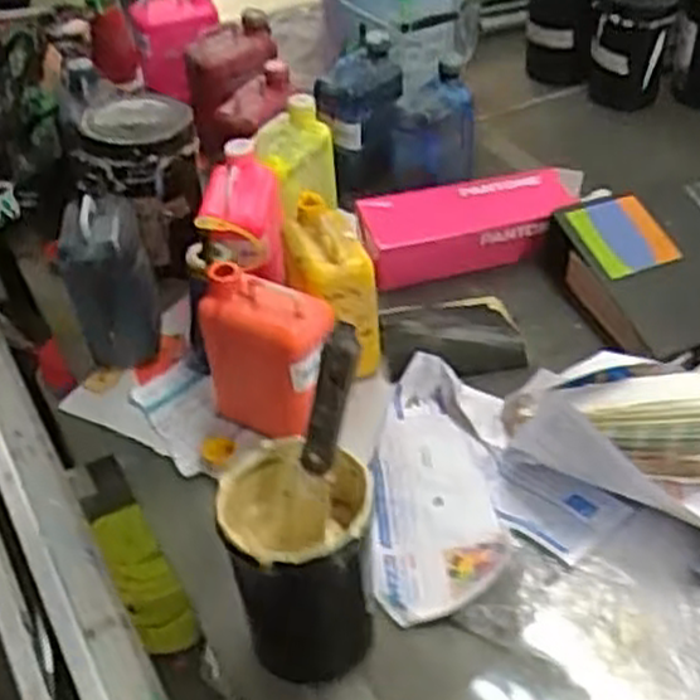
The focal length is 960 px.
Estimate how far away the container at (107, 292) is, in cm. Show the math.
Endpoints: (83, 194), (134, 367)
Physical size ≈ 16.8 cm
Size in the image = √((134 - 83)² + (367 - 194)²) = 180 px
Distance = focal length · physical size / size in the image = 960 · 16.8 / 180 = 89.6 cm
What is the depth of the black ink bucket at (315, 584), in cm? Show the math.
Endpoints: (295, 439), (293, 682)
Physical size ≈ 17.4 cm
Size in the image = √((295 - 293)² + (682 - 439)²) = 243 px
Distance = focal length · physical size / size in the image = 960 · 17.4 / 243 = 68.7 cm
